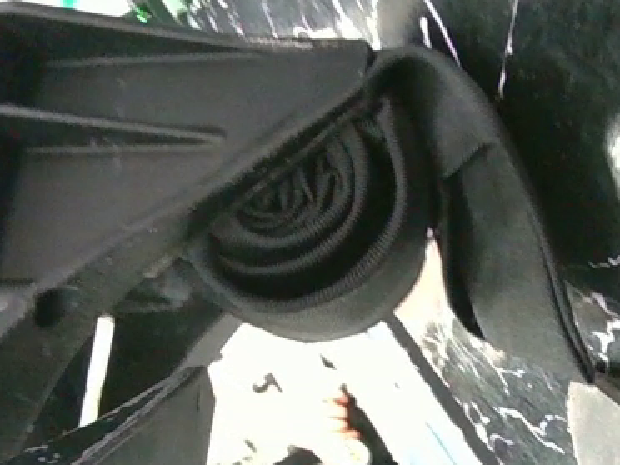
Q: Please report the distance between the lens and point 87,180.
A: 13.5 cm.
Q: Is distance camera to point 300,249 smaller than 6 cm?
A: No.
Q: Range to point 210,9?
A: 34.1 cm.
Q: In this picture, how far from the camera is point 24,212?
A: 13.6 cm.
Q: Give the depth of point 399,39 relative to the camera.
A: 14.4 cm.
